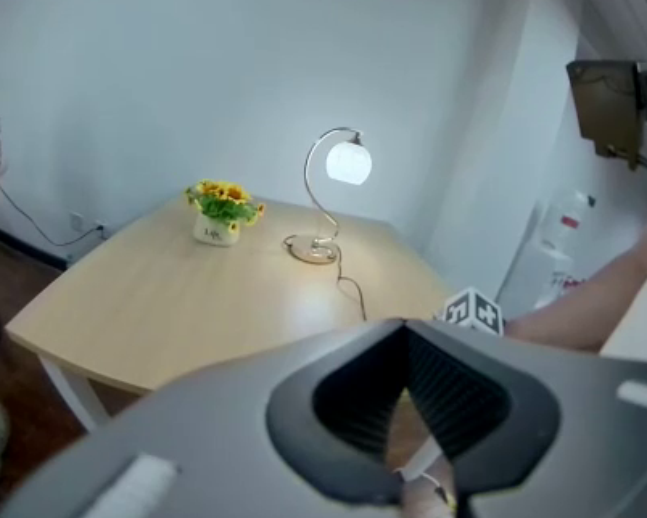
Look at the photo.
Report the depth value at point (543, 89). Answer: 778 millimetres
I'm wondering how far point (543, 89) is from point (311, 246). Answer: 1535 millimetres
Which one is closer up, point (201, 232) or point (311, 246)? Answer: Point (201, 232)
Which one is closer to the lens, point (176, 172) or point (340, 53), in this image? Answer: Point (340, 53)
